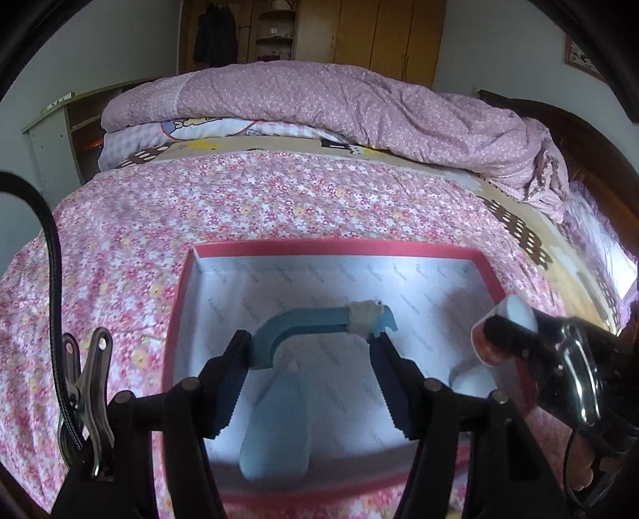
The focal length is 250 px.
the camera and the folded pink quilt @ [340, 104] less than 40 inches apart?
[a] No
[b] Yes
[b]
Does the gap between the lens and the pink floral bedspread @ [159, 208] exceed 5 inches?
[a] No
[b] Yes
[b]
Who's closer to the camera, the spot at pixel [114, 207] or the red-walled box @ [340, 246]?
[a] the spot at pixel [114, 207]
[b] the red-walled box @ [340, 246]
[b]
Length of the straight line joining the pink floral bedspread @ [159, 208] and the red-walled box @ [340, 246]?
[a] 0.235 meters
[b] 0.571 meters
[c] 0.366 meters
[a]
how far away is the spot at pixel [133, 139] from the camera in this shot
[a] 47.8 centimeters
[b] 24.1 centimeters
[a]
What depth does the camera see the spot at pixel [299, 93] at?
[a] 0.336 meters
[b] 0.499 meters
[b]
